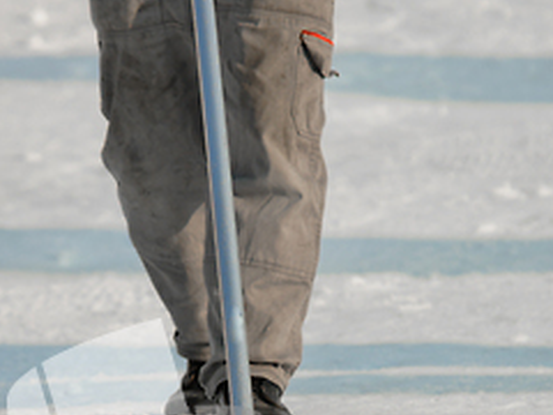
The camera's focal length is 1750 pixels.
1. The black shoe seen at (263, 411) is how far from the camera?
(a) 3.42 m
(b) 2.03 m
a
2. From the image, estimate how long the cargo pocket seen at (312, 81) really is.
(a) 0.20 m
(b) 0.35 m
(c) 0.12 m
a
